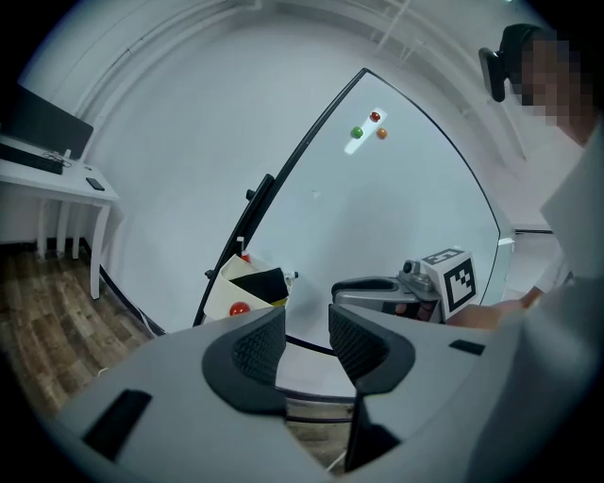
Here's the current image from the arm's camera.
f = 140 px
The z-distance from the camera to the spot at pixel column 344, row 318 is 8.9 cm.
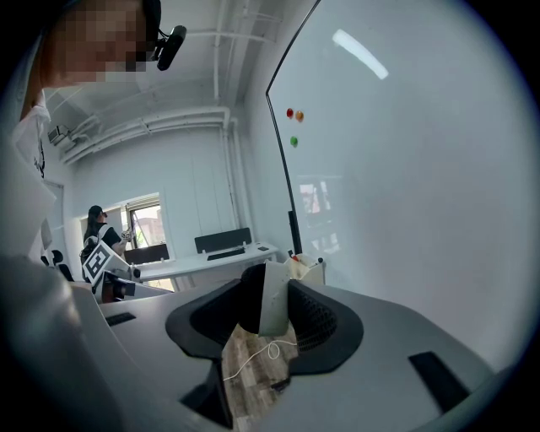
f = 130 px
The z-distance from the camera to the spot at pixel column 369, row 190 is 19.4 cm.
